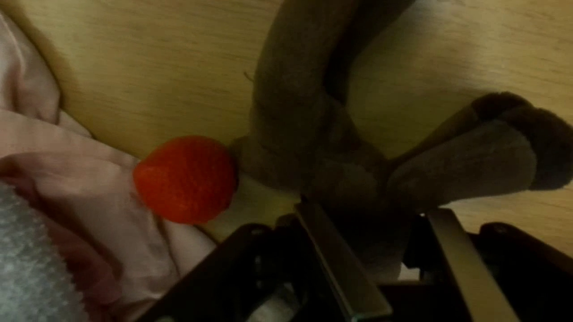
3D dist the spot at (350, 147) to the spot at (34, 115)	167 millimetres.
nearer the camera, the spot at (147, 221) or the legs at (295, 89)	The legs at (295, 89).
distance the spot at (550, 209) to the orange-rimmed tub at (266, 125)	Not in view.
